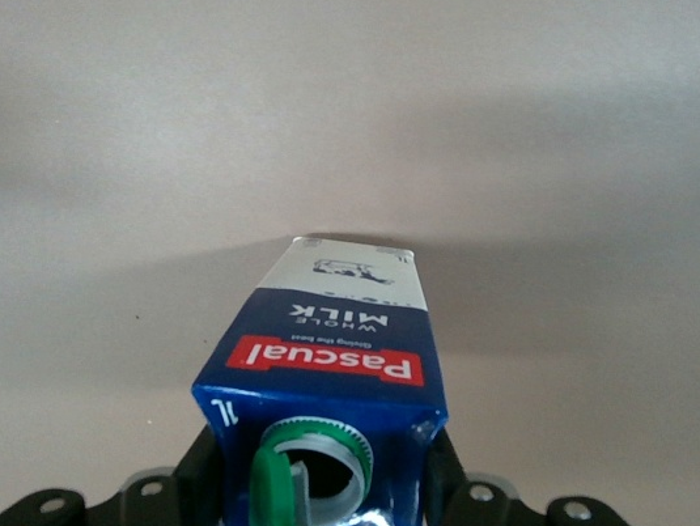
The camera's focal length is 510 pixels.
(1) What is the direct line distance between the spot at pixel (484,247) and the milk at (327,340) in cm?
Solution: 19.0 cm
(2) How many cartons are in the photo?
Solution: Just one carton.
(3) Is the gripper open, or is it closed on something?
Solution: Its black fingers are apart, with a carton between them.
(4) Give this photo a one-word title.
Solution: Milk
(5) Which sits further from the lens, the milk at (327,340) or the spot at pixel (678,374)?
Solution: The spot at pixel (678,374)
